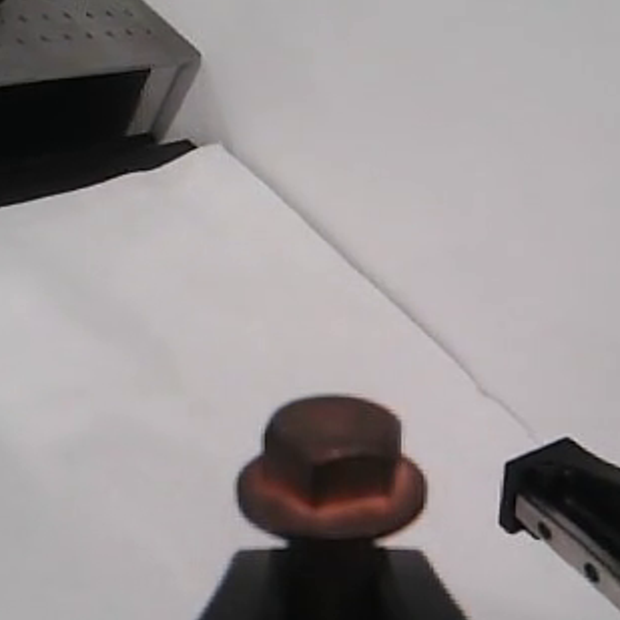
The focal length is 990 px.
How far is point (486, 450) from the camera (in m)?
0.777
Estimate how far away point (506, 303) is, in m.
0.787
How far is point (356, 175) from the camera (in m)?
0.814
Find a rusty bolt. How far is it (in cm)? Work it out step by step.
Position in the image: (330, 476)
Edge pixels: (332, 396), (332, 538)
Apparent size = 538 − 396 = 142 px
Physical size ≈ 1.5 cm
Depth = focal length × physical size ÷ apparent size = 990 × 1.5 ÷ 142 = 10.5 cm
